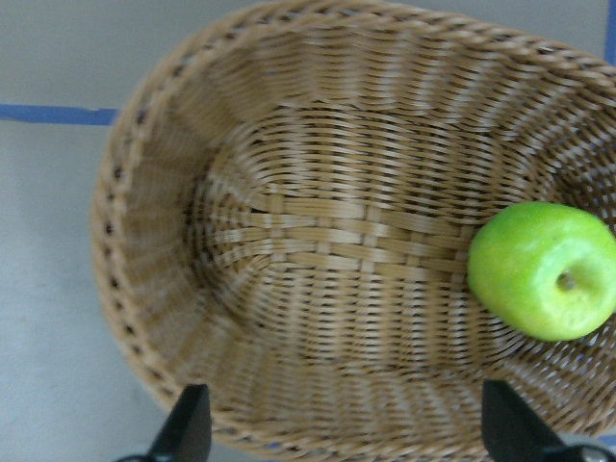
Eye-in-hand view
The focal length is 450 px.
The gripper is lined up with the green apple located at 544,269 once it moves 12 cm to the right and 3 cm up.
